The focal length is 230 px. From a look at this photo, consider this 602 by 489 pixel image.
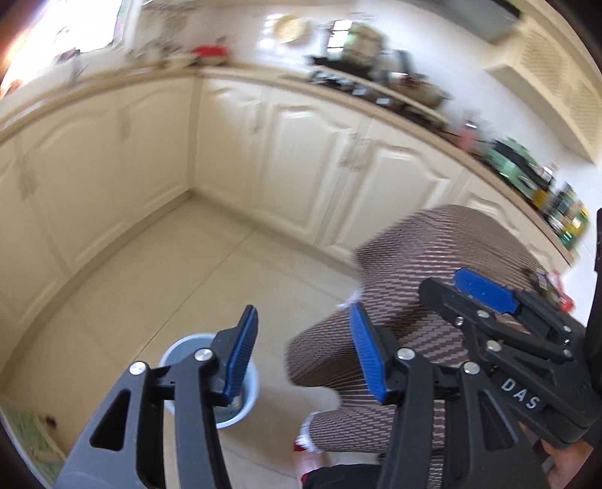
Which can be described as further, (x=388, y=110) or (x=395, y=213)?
(x=395, y=213)

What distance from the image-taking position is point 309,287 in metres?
1.05

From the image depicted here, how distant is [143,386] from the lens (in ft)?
0.17

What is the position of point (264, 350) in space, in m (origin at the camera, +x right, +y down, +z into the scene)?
(-0.140, 0.361, 0.782)

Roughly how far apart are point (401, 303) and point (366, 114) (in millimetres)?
684

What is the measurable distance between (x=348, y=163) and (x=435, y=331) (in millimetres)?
732

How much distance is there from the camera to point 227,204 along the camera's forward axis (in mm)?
1195

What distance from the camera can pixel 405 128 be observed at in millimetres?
649

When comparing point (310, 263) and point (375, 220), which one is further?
point (310, 263)

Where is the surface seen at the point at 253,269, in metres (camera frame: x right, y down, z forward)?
(-0.227, 0.082, 1.040)

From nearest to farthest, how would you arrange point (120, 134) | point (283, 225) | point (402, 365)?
point (402, 365) < point (120, 134) < point (283, 225)

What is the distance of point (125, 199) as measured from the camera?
2.593ft

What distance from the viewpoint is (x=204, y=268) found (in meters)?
0.97

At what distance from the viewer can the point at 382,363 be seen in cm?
7.2

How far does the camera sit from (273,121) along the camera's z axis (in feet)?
2.71

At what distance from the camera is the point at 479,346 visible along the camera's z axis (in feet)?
0.23

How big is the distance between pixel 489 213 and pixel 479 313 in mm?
881

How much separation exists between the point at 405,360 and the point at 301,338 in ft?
1.38

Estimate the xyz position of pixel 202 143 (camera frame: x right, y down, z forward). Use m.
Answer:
(-0.512, -0.551, 1.019)

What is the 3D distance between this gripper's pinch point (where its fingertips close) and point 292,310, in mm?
836

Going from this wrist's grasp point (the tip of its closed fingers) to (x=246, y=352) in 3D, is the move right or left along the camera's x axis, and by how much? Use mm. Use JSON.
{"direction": "left", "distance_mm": 23}

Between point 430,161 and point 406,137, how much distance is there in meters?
0.12

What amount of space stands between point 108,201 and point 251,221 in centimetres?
75.1

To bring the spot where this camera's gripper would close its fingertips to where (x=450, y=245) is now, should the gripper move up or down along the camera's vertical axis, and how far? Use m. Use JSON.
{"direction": "up", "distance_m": 0.042}

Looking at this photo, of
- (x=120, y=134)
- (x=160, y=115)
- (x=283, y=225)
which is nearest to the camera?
(x=120, y=134)

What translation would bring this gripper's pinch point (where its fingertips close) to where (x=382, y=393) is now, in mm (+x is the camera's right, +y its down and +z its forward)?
(27, 12, -67)

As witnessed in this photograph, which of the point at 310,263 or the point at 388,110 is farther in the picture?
the point at 310,263
